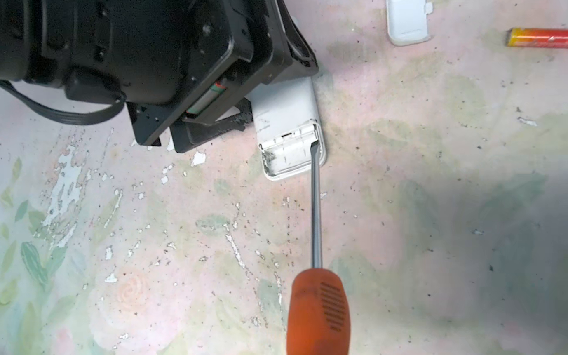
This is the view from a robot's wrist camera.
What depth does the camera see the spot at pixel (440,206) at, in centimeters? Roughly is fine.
19 cm.
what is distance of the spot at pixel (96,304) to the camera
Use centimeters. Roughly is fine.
29 cm.
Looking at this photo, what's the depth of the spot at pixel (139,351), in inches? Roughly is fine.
10 in.
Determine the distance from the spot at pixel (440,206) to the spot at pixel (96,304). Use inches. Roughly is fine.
13 in.
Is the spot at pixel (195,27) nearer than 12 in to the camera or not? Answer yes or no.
Yes.
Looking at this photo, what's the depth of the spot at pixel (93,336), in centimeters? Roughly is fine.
28 cm.
